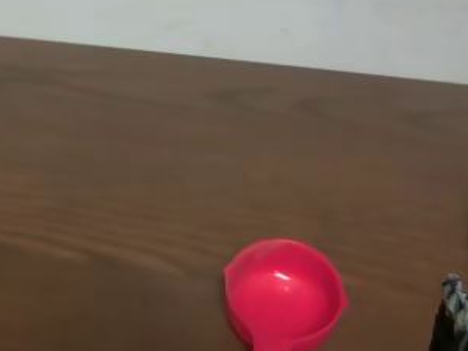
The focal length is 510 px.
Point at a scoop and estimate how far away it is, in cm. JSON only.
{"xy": [283, 288], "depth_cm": 30.4}
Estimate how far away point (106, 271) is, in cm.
31.7
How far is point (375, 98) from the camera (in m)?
0.545
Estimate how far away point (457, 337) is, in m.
0.088
